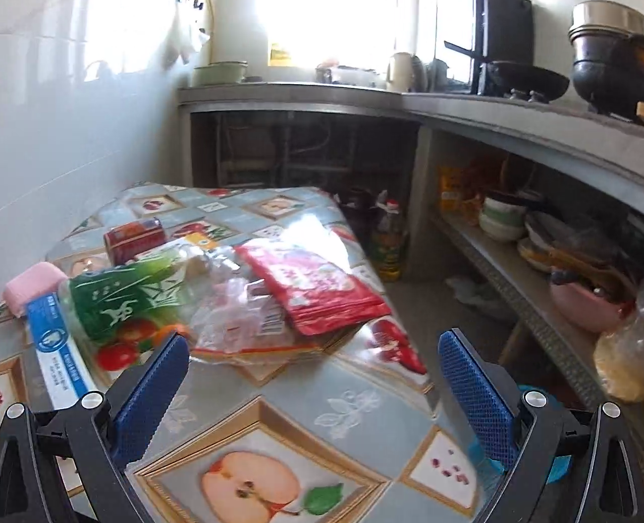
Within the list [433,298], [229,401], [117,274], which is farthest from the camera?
[433,298]

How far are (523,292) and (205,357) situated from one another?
0.671 metres

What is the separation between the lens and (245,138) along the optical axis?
1.596m

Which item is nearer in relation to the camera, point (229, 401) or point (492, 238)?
point (229, 401)

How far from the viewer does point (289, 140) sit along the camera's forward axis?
1474 millimetres

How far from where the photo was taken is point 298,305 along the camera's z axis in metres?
0.299

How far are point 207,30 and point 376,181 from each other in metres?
1.243

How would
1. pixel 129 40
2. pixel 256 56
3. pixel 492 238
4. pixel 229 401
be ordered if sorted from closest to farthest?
pixel 229 401 → pixel 129 40 → pixel 492 238 → pixel 256 56

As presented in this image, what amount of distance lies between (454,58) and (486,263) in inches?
48.63

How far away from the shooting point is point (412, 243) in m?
1.210

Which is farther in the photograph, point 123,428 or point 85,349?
point 85,349

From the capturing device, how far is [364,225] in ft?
4.321

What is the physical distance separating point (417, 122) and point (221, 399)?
115.8cm

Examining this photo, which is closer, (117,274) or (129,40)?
(117,274)

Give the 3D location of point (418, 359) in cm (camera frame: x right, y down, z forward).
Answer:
(10.2, 10.5, 30.6)

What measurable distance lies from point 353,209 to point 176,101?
876mm

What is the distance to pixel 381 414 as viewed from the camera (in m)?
0.229

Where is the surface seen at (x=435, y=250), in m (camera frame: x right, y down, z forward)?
(0.468, -0.041, 1.221)

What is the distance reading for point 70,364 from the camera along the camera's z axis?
195mm

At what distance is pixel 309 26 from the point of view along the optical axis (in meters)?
1.395

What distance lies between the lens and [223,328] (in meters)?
0.261

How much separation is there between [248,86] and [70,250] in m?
0.947

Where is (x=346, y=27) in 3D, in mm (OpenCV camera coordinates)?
(151, -1345, 1414)
